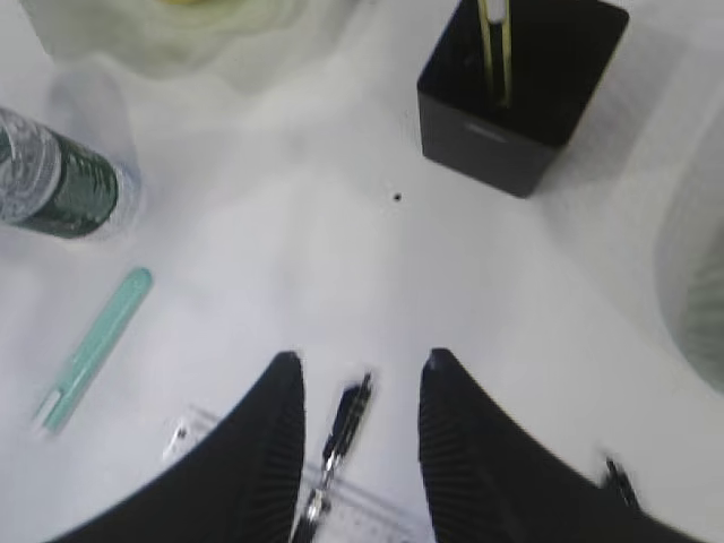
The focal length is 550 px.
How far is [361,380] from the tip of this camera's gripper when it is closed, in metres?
0.231

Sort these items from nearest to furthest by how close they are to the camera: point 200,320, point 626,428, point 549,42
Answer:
point 549,42 < point 626,428 < point 200,320

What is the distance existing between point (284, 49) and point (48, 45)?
150 mm

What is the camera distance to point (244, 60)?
0.390 metres

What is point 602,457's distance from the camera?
1.048ft

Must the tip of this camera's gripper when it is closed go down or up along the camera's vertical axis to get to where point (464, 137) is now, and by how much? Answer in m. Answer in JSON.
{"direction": "up", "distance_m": 0.084}

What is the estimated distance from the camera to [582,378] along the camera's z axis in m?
0.326

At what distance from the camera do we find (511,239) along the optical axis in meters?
0.343

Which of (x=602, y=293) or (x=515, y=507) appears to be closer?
(x=515, y=507)

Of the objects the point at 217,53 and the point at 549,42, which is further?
the point at 217,53

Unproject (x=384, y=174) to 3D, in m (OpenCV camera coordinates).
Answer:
(0.013, -0.049, 0.361)

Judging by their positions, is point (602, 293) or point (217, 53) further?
point (217, 53)

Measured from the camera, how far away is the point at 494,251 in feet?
1.127

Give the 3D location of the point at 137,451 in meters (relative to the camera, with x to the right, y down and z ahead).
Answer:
(-0.146, 0.130, 0.360)

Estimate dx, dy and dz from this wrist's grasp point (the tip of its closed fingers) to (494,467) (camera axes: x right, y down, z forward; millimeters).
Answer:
(19, 4, -46)

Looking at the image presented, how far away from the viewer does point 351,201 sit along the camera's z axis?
36.2cm

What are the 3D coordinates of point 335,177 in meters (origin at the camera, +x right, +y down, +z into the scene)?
(-0.019, -0.048, 0.366)

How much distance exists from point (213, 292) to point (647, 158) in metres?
0.284

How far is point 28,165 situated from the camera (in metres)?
0.286

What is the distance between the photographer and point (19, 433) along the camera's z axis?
37.4 cm

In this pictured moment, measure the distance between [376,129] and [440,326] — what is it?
5.31 inches

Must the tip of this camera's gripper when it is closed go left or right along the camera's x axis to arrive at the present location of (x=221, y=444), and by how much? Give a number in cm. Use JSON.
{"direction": "left", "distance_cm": 2.0}

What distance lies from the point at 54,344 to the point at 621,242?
1.218 ft

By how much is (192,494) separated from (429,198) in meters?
0.299

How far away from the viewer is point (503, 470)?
74 millimetres

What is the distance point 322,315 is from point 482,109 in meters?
0.164

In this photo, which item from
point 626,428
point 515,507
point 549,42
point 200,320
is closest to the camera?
point 515,507
